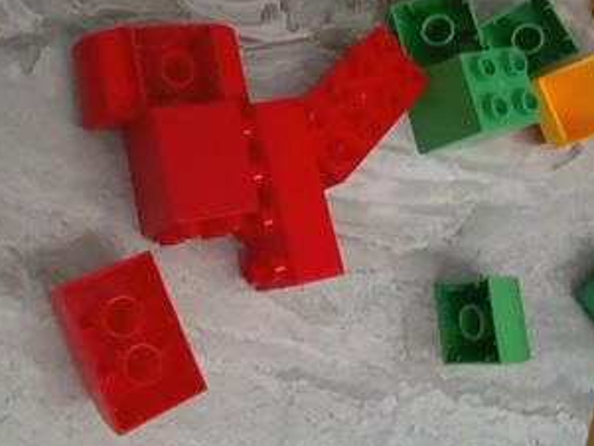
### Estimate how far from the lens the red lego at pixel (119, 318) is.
about 242mm

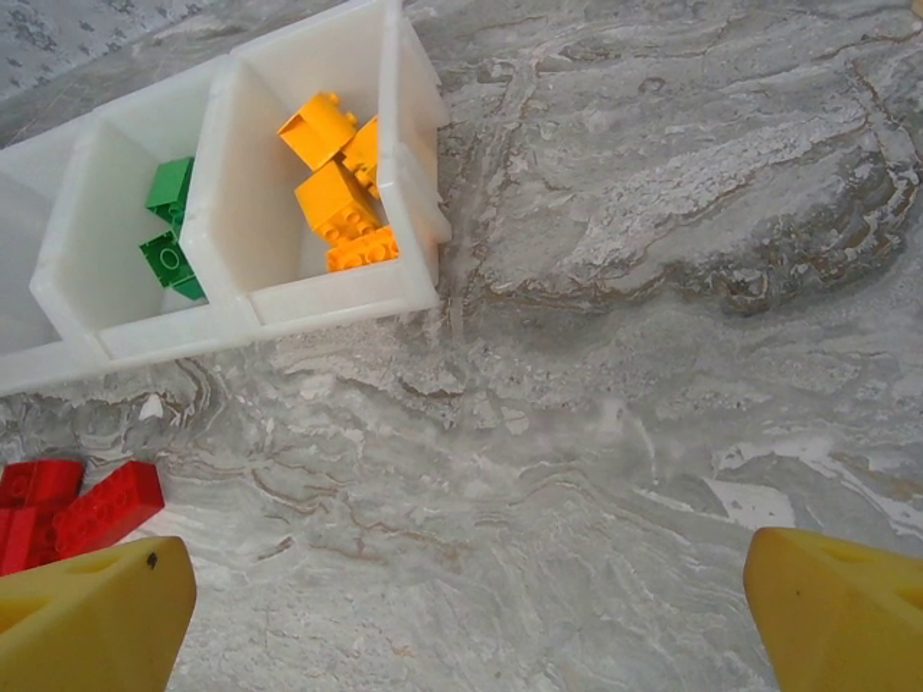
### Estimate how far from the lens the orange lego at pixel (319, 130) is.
about 338mm

